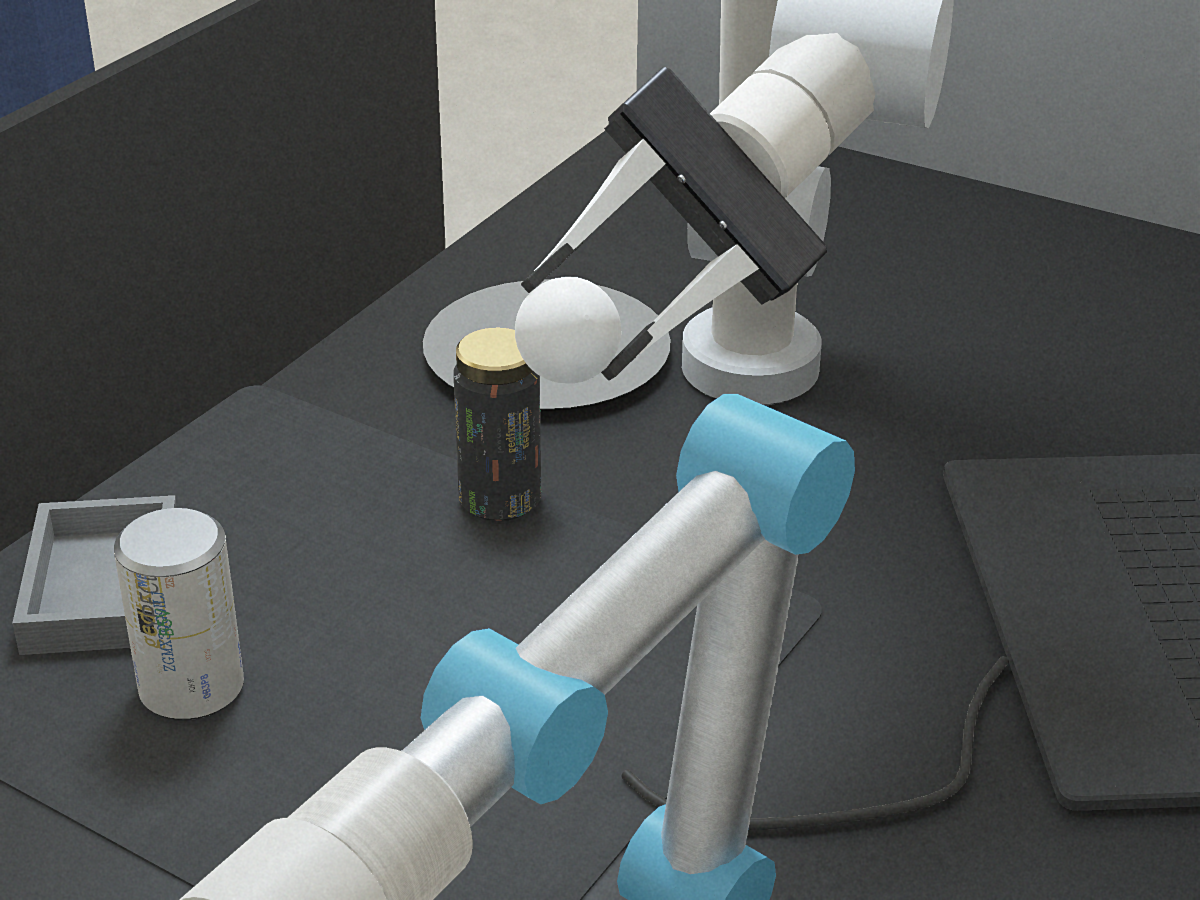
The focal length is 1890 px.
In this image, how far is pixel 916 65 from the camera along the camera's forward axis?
1062mm

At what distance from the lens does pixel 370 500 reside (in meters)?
1.375

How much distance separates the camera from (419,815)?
72.4 centimetres

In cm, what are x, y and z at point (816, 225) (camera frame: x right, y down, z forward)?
(16.4, -17.0, 143.1)

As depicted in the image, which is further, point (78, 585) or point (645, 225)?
point (645, 225)

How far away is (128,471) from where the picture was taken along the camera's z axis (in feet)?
4.603

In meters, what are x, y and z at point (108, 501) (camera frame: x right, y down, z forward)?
(-0.345, 0.036, 1.326)

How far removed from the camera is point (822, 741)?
3.850ft

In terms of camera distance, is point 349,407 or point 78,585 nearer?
point 78,585

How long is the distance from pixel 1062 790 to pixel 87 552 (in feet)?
2.211

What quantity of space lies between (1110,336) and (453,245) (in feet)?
1.896

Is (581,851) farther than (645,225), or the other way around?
(645,225)

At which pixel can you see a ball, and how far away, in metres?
[567, 330], 0.979 metres

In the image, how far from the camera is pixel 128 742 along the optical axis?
1165 millimetres

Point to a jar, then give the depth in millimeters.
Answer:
(496,426), 1302 millimeters

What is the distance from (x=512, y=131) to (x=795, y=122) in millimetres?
2397

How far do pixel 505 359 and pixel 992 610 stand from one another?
37.0cm

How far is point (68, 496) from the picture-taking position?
5.795ft

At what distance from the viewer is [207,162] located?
5.913 feet
